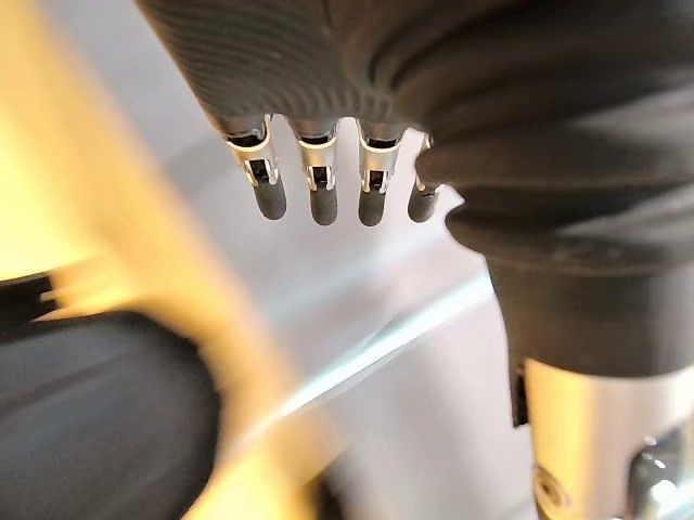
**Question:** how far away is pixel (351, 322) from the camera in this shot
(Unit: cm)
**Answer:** 85.6 centimetres

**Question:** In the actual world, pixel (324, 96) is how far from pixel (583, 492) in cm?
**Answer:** 9.6 centimetres

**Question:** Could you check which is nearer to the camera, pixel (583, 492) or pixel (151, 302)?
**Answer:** pixel (583, 492)

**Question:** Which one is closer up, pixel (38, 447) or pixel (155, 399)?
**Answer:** pixel (38, 447)

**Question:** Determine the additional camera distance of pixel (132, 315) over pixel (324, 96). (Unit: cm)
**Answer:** 19.3 centimetres

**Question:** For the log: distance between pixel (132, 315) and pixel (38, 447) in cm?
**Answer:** 11.8 centimetres

